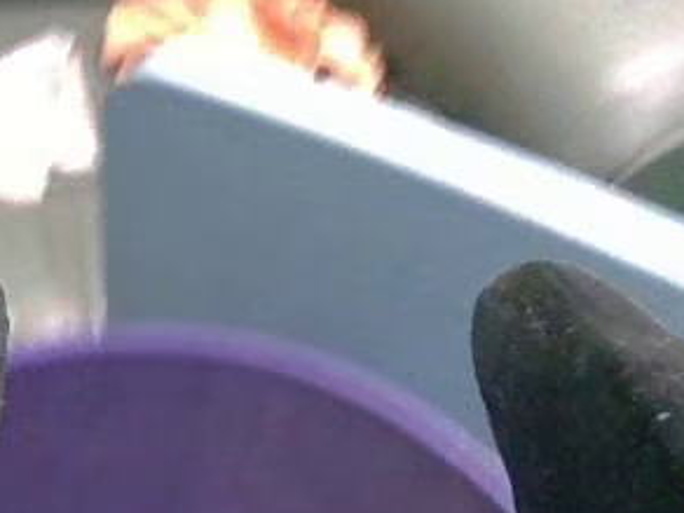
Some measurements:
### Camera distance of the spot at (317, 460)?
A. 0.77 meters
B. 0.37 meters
B. 0.37 meters

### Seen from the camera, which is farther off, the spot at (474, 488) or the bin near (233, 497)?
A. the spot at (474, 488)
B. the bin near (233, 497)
B. the bin near (233, 497)

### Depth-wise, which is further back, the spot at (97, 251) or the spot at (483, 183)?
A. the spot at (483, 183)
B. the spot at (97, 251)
B. the spot at (97, 251)

